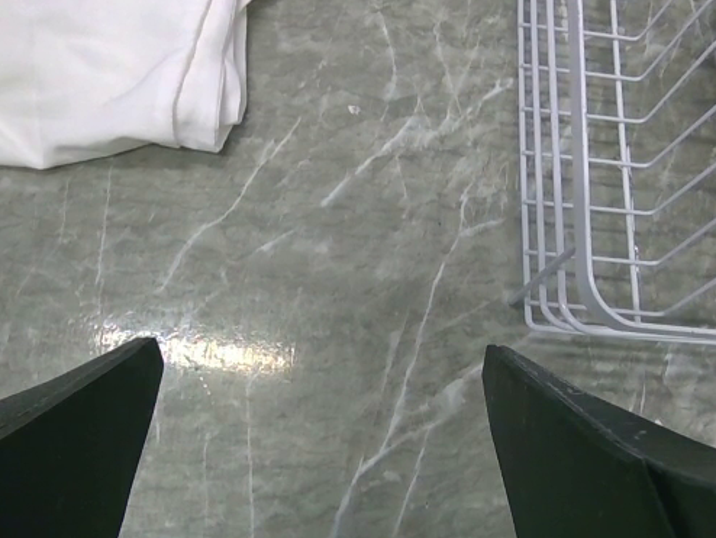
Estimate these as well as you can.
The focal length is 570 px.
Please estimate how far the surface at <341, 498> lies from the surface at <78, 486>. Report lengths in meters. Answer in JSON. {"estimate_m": 0.208}
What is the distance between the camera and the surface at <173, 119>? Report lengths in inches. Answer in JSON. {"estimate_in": 11.6}
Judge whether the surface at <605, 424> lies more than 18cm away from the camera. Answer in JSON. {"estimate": false}
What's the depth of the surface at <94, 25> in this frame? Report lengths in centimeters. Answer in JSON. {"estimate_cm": 31.1}
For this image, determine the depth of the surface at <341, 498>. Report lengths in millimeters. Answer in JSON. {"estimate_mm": 290}
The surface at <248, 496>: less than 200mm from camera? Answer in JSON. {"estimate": false}
